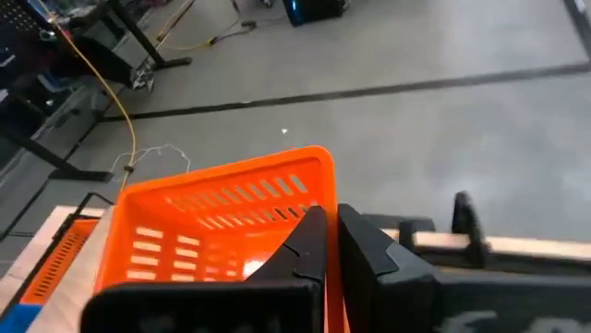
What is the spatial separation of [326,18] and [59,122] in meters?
2.673

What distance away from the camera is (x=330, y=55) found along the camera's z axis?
2.113 metres

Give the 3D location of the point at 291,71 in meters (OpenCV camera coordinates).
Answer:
(-0.074, -0.683, 2.145)

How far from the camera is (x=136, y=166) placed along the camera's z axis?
2.082m

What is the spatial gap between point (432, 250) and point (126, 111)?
2.879 metres

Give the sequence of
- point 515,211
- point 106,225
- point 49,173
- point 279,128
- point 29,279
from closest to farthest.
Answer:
point 106,225 → point 29,279 → point 515,211 → point 279,128 → point 49,173

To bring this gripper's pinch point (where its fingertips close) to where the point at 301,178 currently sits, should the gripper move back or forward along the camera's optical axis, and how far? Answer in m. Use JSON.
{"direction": "forward", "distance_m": 0.030}

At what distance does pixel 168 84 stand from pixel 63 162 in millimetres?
1022

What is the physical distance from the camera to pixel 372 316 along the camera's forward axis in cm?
6.1

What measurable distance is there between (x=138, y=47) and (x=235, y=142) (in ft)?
6.713

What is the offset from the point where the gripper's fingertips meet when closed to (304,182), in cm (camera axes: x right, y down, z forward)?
(-0.9, -1.1, 3.2)

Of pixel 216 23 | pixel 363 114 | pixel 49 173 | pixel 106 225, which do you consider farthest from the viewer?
pixel 216 23

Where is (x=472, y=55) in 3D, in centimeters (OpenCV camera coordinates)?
(94.0, -61.3, 164.0)

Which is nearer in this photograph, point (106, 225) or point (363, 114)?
point (106, 225)

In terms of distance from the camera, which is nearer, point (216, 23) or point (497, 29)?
point (497, 29)

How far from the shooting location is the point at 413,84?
1.652m

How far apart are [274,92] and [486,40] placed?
1.300 m

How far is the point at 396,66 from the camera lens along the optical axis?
1.795 meters

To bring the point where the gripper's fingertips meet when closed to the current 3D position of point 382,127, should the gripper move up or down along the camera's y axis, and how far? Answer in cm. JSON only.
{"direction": "up", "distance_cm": 22.5}

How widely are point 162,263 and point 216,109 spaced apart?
83.77 inches

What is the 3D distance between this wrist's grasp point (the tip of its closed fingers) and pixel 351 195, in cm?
127.3

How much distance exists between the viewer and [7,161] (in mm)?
2657

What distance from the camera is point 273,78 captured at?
7.133 ft

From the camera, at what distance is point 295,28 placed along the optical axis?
2519 millimetres

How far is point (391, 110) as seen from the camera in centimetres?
159.4

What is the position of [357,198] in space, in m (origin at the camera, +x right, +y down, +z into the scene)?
(0.250, 0.138, 1.337)
